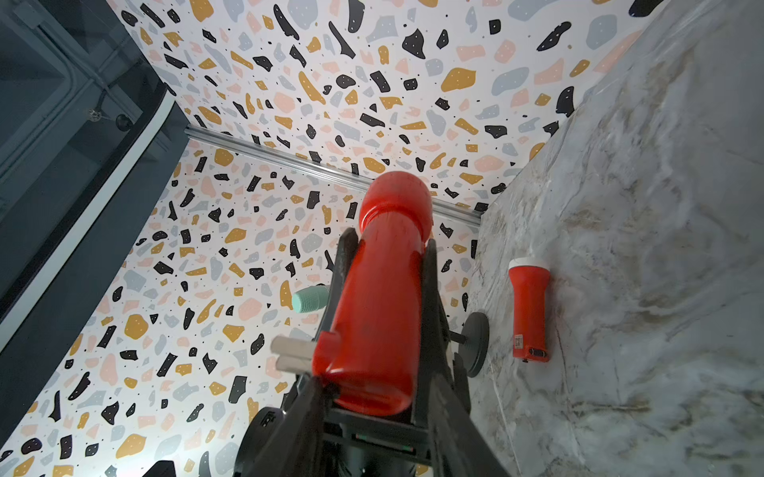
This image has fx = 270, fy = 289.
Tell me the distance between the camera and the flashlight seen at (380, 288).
Roughly 108 millimetres.

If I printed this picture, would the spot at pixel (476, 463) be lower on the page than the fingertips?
Yes.

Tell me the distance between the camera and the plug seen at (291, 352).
Roughly 102 millimetres.

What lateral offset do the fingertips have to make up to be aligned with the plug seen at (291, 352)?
About 33 millimetres left, I think.

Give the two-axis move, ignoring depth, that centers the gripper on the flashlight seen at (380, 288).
The move is 1 millimetre right and 22 millimetres up.

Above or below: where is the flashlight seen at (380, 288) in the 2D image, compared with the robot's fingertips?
In the 2D image, the flashlight seen at (380, 288) is above the robot's fingertips.

